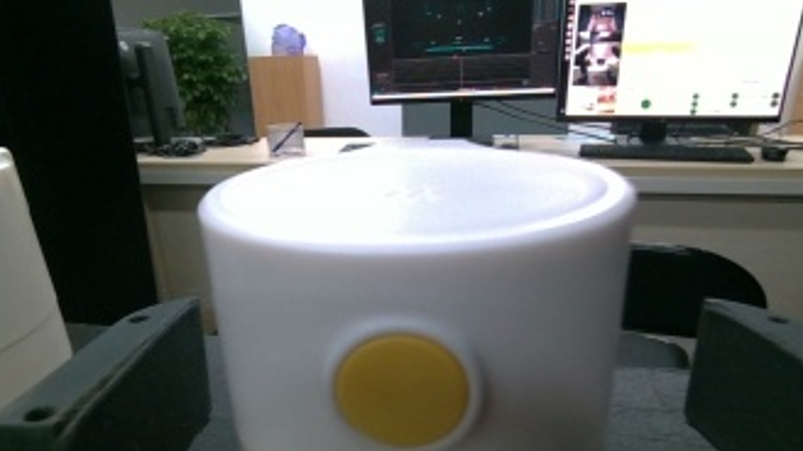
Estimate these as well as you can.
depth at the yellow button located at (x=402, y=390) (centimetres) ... 5.5
